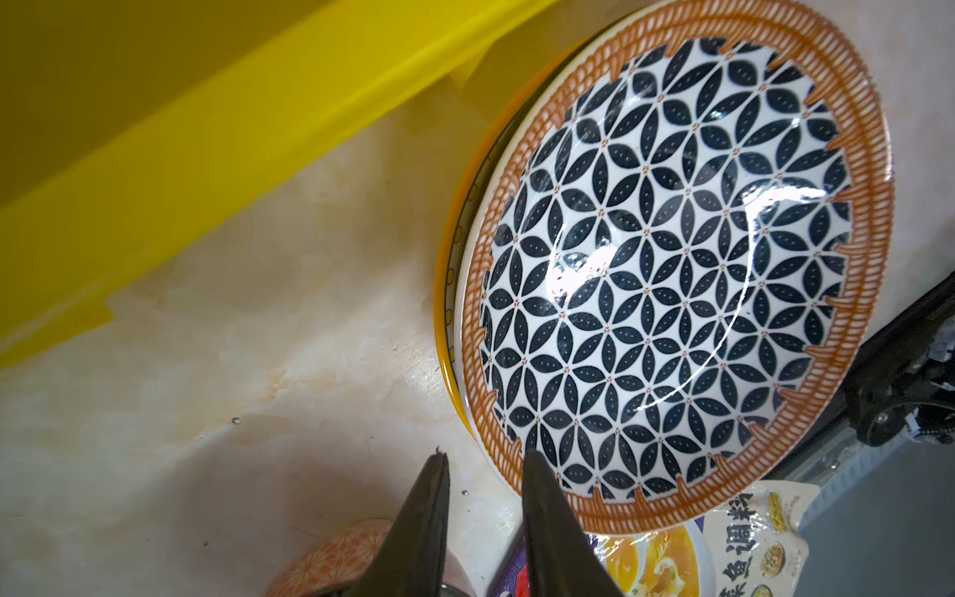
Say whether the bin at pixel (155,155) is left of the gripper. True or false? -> True.
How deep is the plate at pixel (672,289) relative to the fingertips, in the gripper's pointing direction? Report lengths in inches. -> About 3 inches.
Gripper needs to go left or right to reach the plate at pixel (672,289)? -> Right.
